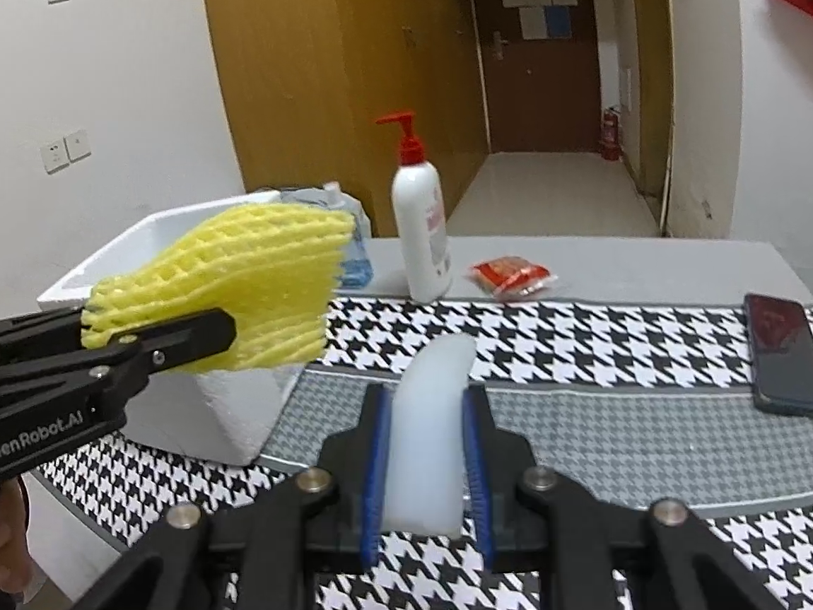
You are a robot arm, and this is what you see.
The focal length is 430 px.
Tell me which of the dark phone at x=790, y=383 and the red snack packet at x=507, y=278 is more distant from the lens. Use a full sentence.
Between the dark phone at x=790, y=383 and the red snack packet at x=507, y=278, the greater distance from the camera belongs to the red snack packet.
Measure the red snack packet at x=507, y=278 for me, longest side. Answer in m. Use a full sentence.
In real life, the red snack packet at x=507, y=278 is about 0.080 m long.
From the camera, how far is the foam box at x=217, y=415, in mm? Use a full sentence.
The depth of the foam box at x=217, y=415 is 262 mm.
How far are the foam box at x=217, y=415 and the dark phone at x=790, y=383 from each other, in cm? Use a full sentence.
A straight line from the foam box at x=217, y=415 to the dark phone at x=790, y=383 would be 44.5 cm long.
